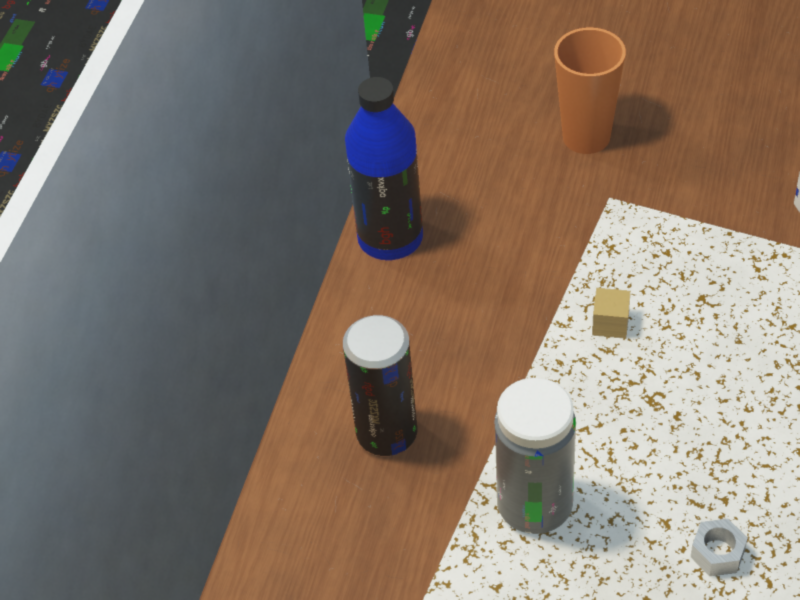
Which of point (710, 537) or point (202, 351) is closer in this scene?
point (710, 537)

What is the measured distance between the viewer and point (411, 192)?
1465 mm

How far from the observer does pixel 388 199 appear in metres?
1.455

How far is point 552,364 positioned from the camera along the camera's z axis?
143.0 cm

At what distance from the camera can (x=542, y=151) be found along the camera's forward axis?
1.596 meters

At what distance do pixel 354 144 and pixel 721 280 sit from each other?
356mm

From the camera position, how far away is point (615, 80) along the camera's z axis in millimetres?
1516

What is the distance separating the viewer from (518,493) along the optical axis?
50.24 inches

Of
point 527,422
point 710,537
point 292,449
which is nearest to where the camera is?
point 527,422

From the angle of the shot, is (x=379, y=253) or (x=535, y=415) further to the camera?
(x=379, y=253)

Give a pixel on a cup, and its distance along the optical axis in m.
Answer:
(588, 91), 1.514 m

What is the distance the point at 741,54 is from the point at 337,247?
47.4 cm

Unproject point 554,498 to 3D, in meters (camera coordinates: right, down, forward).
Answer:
(0.122, 0.156, 1.281)

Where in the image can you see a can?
(381,385)

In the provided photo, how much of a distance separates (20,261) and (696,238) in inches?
24.08

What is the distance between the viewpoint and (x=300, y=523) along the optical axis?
53.02 inches

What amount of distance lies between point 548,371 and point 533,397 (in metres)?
0.189

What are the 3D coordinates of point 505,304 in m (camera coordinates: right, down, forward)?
(0.096, 0.004, 1.479)

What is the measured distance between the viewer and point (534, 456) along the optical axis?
1229 mm
